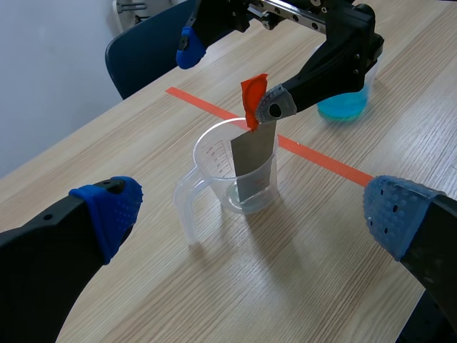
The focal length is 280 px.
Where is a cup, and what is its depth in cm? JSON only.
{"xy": [222, 189], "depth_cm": 30.5}
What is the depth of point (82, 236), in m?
0.084
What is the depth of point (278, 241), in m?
0.318
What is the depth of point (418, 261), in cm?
7.5
